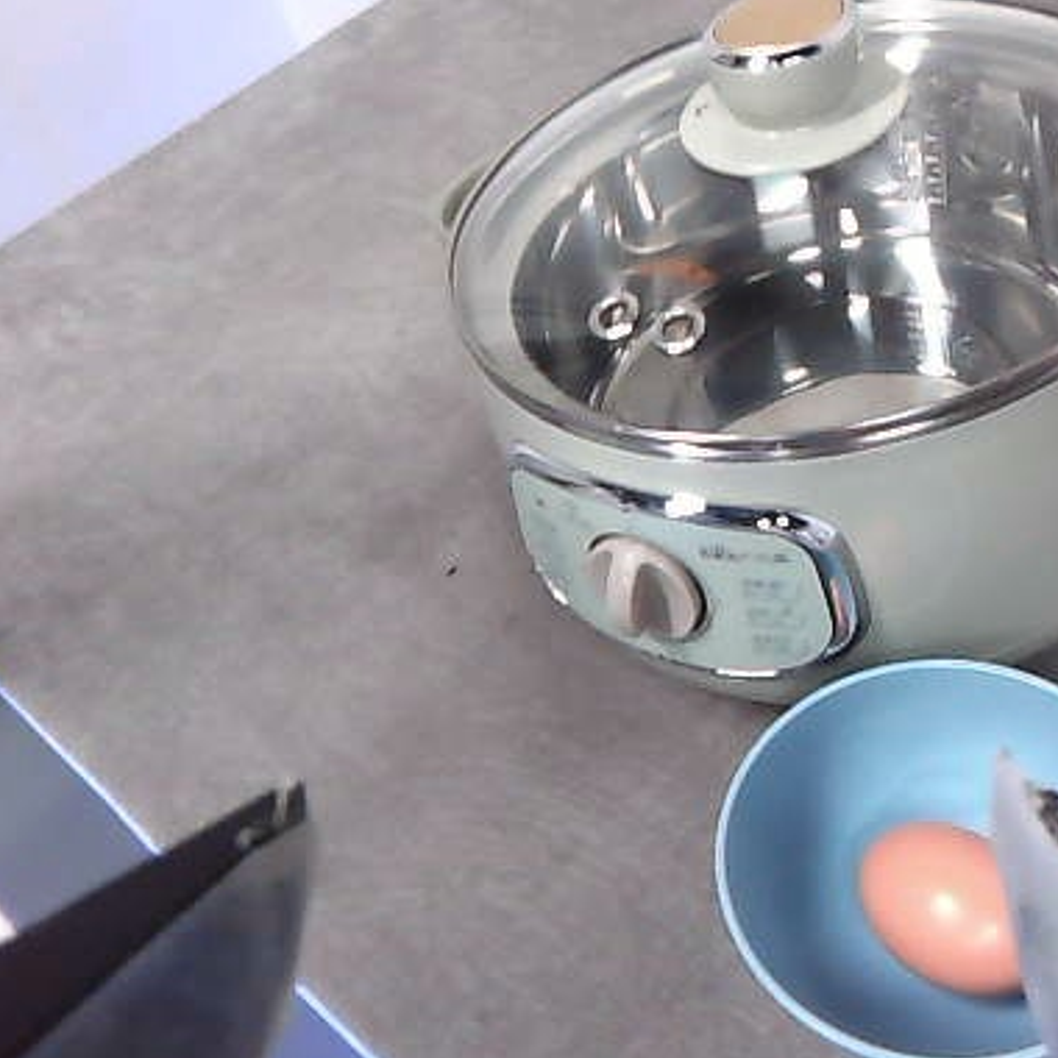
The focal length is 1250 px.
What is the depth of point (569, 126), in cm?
45.6
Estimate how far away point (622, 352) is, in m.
0.471
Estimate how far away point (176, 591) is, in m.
0.551
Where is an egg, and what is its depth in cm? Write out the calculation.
Location: (928, 875)
Edge pixels: (914, 821), (956, 988)
Apparent span = sqrt((956 - 914)**2 + (988 - 821)**2) = 172 px
True span ~ 4.7 cm
Distance = focal length * true span / apparent span = 1250 * 4.7 / 172 = 34.2 cm
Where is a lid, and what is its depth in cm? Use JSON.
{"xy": [842, 221], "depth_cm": 47.5}
